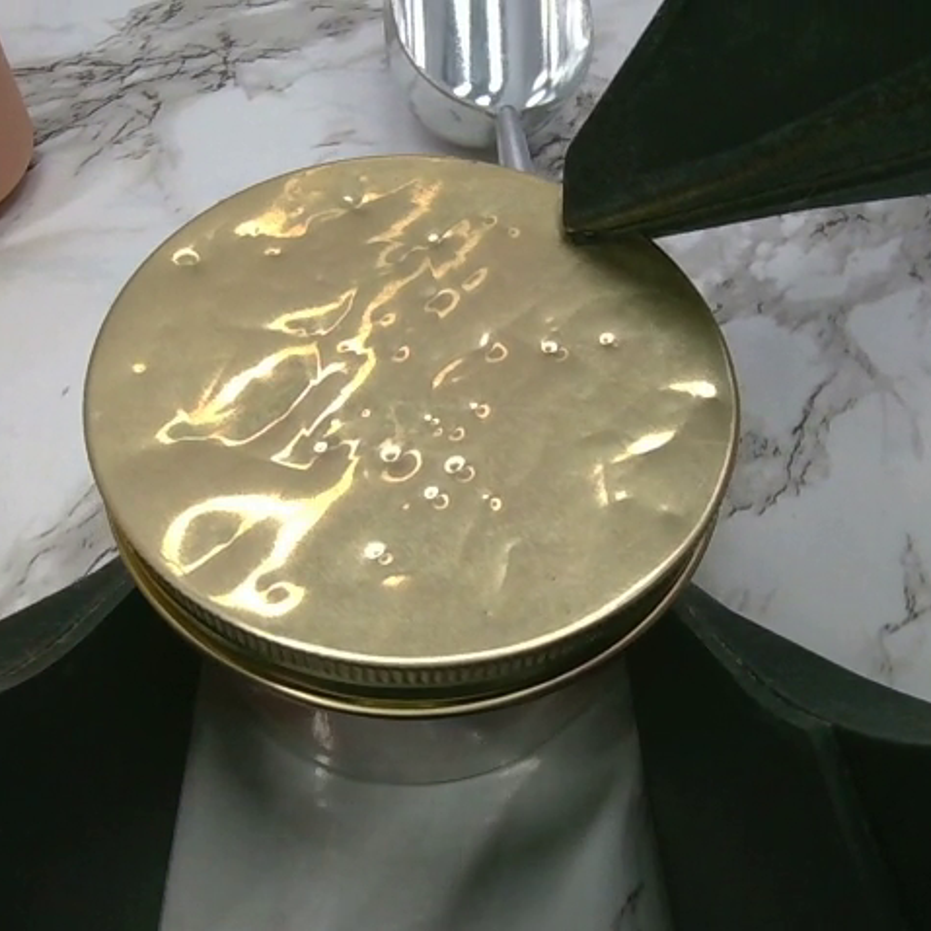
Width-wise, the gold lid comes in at 8 cm.
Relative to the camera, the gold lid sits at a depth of 9 cm.
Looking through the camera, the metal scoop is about 22 cm away.
